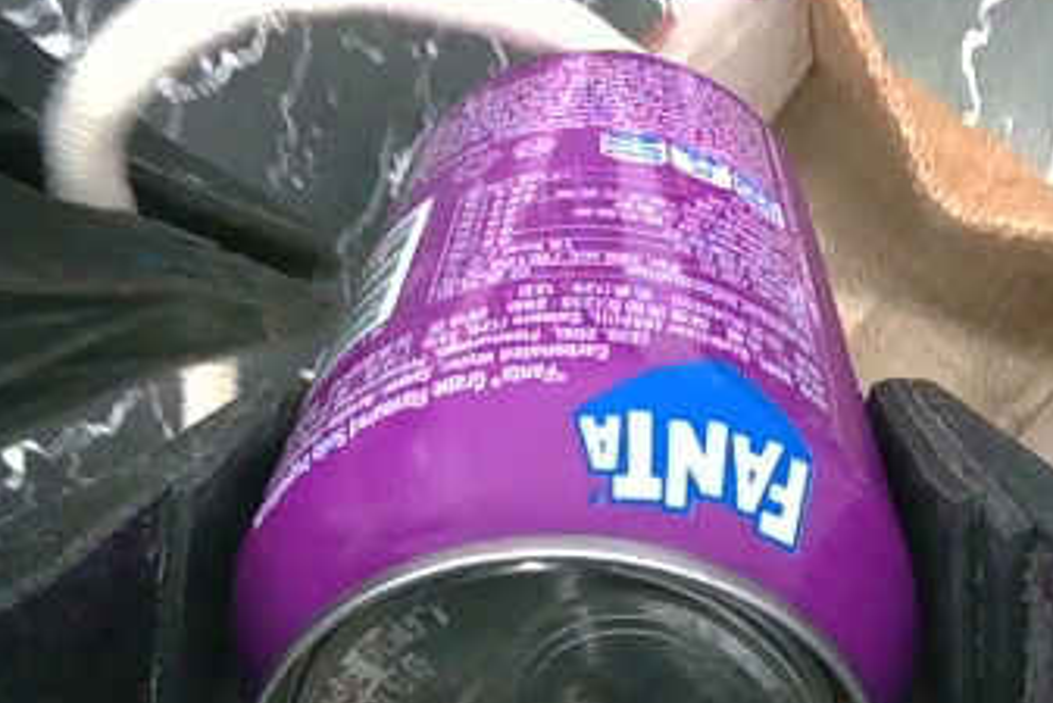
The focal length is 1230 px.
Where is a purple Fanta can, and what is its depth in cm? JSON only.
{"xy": [576, 595], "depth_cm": 9.6}
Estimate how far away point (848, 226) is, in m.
0.35
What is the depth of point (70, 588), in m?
0.08
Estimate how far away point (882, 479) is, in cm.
11.9
